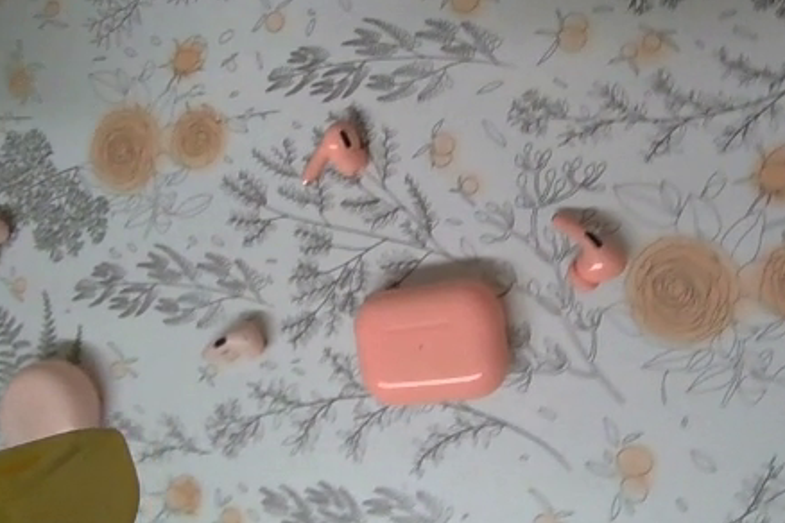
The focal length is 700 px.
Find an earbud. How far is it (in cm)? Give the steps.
Position in the image: (601, 262)
Edges: (576, 221), (604, 281)
Size in pixels = √((604 − 576)² + (281 − 221)²) = 66 px
True size ≈ 2.4 cm
Depth = focal length × true size / size in pixels = 700 × 2.4 / 66 = 25.5 cm
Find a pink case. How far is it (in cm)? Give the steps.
Position in the image: (429, 341)
Edges: (359, 351), (505, 335)
Size in pixels = √((505 − 359)² + (351 − 335)²) = 147 px
True size ≈ 5.7 cm
Depth = focal length × true size / size in pixels = 700 × 5.7 / 147 = 27.1 cm
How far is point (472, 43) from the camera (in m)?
0.285
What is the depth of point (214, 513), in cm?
30.7
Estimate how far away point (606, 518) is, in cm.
25.8
